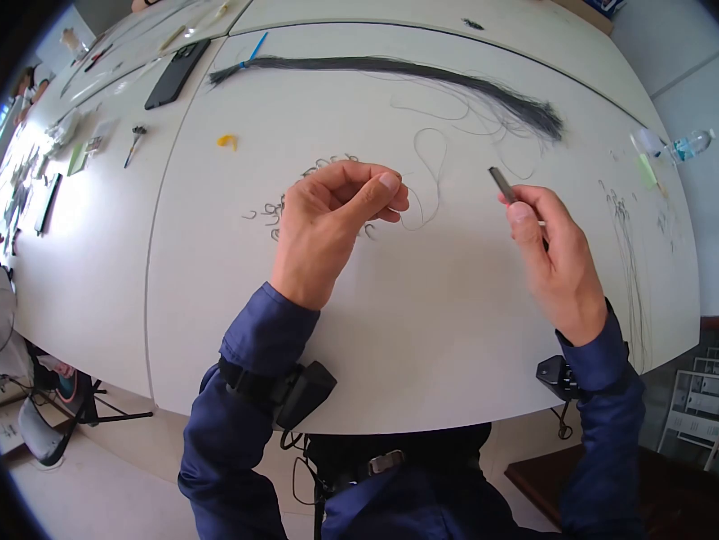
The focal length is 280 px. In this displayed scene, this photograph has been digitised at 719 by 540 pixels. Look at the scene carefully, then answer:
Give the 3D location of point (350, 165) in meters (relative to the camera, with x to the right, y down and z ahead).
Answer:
(-0.008, -0.082, 0.206)

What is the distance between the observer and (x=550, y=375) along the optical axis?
0.21 metres

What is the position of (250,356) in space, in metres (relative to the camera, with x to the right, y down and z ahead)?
(-0.083, 0.063, 0.188)

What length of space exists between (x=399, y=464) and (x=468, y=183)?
0.40 metres

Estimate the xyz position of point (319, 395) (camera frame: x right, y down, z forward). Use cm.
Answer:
(-3.6, 10.5, 21.6)

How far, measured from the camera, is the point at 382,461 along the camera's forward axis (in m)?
0.35

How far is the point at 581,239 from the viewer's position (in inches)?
6.29

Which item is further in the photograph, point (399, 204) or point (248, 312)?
point (399, 204)

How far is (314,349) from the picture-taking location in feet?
0.87

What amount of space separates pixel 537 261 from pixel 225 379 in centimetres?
25.9

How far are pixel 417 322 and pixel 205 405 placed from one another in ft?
0.72

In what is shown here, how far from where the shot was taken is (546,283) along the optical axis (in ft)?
0.55

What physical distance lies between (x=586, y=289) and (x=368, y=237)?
0.21 meters

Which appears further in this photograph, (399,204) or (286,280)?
(399,204)

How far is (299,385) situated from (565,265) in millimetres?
228

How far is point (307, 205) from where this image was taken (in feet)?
0.65

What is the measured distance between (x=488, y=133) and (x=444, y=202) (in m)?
0.13

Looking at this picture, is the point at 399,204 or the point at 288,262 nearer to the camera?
the point at 288,262

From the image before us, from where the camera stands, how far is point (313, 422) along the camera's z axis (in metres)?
0.26

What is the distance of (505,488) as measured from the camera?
0.82 meters

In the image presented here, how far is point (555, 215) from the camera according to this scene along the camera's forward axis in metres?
0.17
